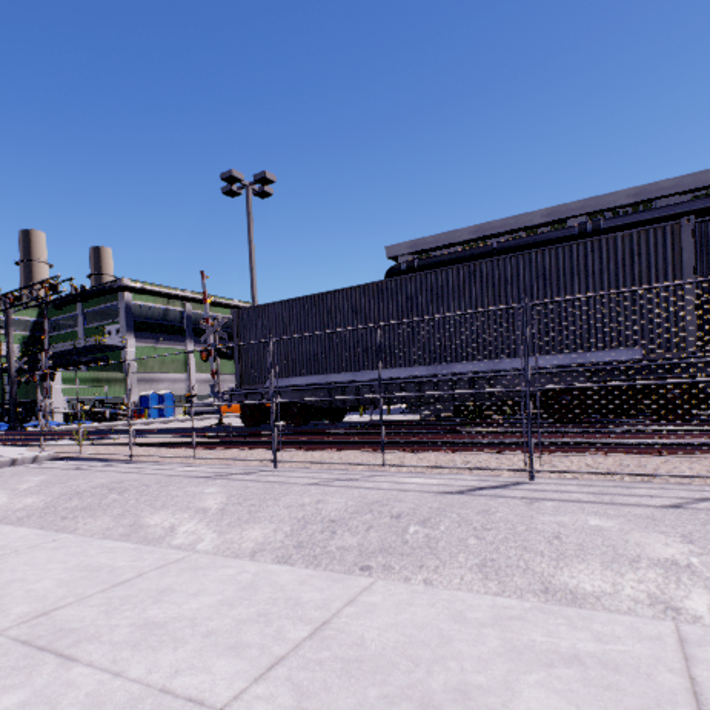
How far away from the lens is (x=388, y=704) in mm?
1482

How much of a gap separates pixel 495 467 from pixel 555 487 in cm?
83

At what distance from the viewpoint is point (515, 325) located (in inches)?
457

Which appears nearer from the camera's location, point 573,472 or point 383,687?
point 383,687

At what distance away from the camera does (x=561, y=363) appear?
1083cm

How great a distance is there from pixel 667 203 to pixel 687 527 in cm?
2632

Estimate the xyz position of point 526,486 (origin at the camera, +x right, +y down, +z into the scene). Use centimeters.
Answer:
(202, 158, 574)

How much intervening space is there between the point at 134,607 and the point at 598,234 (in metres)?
27.9

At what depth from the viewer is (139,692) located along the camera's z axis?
5.22 ft

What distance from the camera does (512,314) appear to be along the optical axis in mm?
11641

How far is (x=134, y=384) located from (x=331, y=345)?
145 feet

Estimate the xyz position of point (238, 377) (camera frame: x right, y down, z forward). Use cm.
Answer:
(-383, 81, 1607)

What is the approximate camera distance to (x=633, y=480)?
18.3ft

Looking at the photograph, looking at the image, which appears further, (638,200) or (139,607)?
(638,200)

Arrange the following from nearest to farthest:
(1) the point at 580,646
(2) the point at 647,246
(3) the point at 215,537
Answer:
(1) the point at 580,646 → (3) the point at 215,537 → (2) the point at 647,246

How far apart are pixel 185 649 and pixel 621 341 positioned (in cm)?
1066

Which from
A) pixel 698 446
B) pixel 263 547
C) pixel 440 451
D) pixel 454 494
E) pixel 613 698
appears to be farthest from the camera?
pixel 440 451

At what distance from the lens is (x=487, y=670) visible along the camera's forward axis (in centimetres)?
166

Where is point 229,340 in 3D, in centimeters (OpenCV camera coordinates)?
(-1658, -161, 6492)

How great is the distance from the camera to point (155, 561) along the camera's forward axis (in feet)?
9.96

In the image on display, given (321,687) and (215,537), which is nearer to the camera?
(321,687)

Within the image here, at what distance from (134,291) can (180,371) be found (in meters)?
10.6

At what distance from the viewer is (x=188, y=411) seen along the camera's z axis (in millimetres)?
57049
